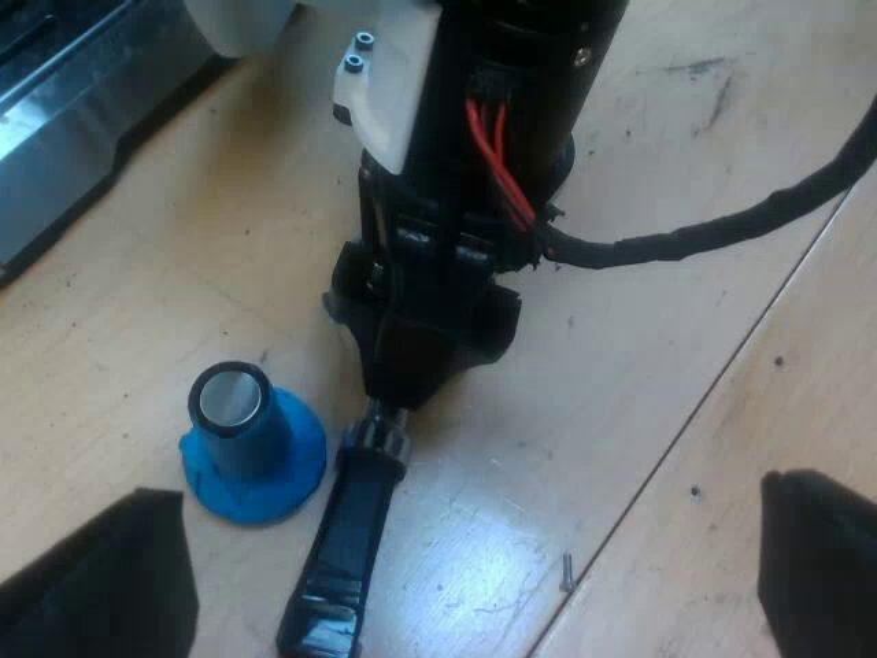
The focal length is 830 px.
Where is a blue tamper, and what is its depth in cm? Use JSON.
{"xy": [252, 439], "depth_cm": 25.4}
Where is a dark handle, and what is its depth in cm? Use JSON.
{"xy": [343, 549], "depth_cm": 28.1}
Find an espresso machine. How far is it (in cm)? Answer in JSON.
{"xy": [62, 124], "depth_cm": 30.3}
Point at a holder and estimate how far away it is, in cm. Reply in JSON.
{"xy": [263, 484], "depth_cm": 29.0}
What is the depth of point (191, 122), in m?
0.364
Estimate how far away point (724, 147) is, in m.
0.387
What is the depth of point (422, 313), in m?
0.236
